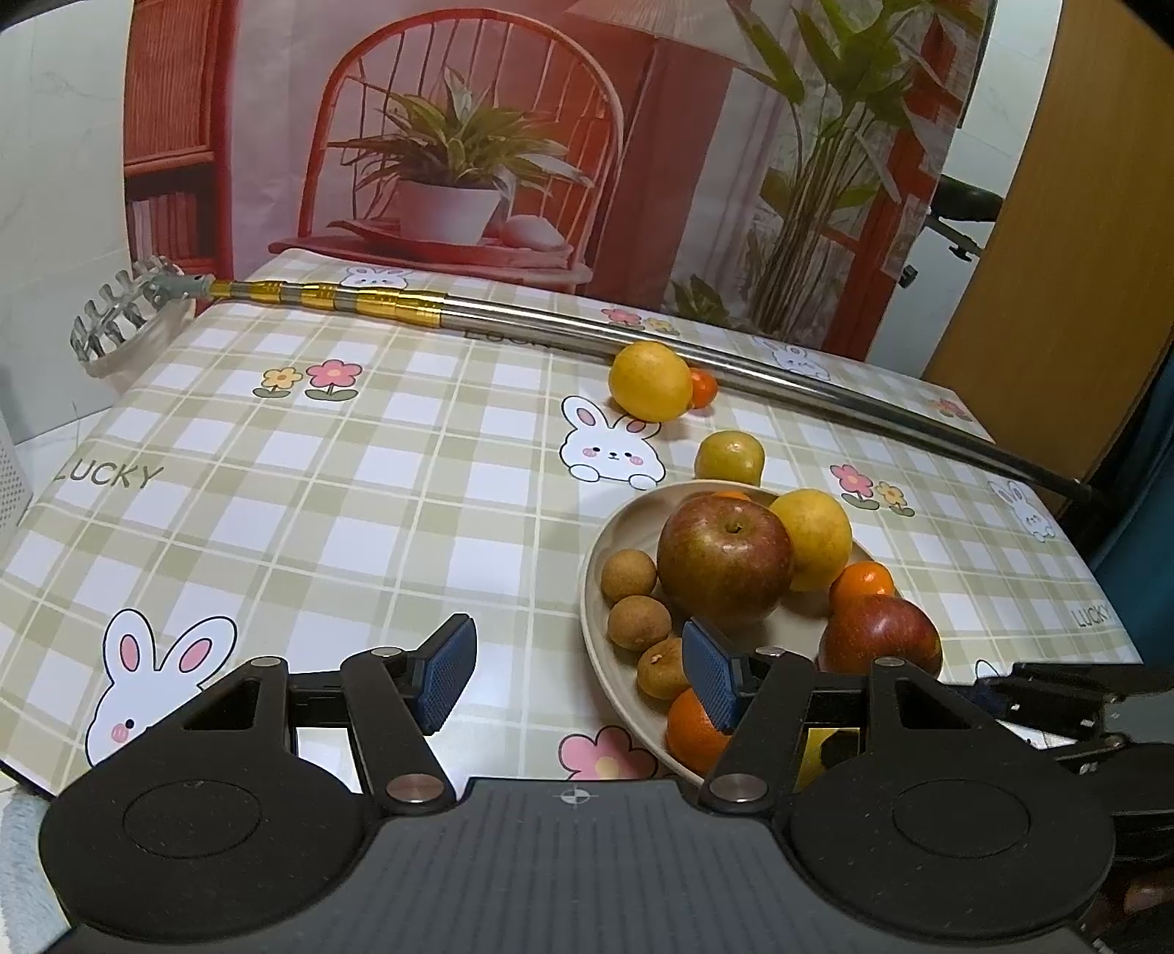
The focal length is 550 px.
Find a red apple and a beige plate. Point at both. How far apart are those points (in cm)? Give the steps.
Red apple: at (723, 551), depth ≈ 23.3 cm
Beige plate: at (792, 627), depth ≈ 27.9 cm
Difference across the image ≈ 7.2 cm
Depth difference = 27.9 − 23.3 = 4.6 cm
Total distance = √(difference across the image² + depth difference²) = √(7.2² + 4.6²) = 8.5 cm
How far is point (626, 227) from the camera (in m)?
0.698
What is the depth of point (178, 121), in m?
0.464
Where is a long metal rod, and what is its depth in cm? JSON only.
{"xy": [434, 310], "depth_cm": 43.4}
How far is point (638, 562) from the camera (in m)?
0.252
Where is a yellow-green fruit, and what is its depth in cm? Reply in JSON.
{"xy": [817, 521], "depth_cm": 27.0}
